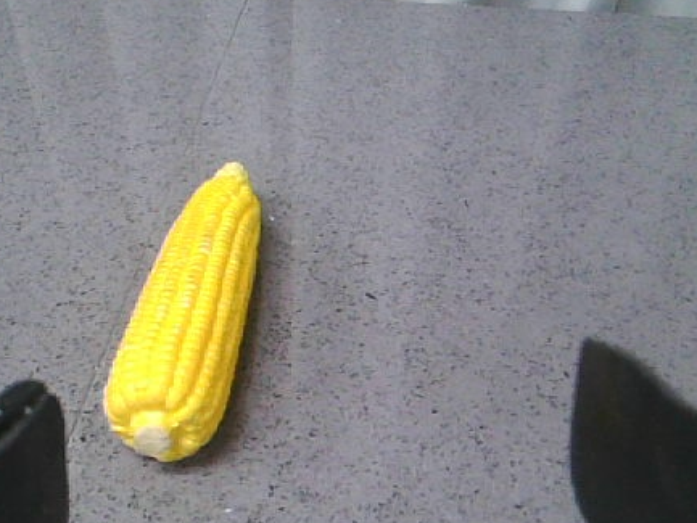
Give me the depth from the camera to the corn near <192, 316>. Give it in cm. 32.7
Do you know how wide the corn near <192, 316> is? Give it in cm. 4.6
